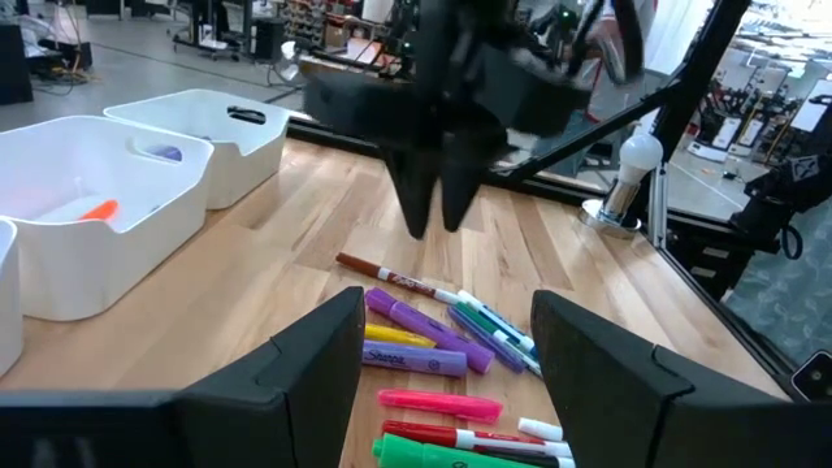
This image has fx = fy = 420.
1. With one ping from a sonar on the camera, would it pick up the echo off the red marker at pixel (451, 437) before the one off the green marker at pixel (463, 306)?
yes
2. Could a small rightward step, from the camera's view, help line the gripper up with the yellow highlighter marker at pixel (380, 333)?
no
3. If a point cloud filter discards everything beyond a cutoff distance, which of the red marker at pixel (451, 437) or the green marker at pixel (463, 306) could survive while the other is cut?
the red marker
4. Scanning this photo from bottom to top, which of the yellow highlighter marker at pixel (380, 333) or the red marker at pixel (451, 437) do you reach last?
the yellow highlighter marker
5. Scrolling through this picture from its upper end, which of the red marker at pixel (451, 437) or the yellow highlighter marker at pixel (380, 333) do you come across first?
the yellow highlighter marker
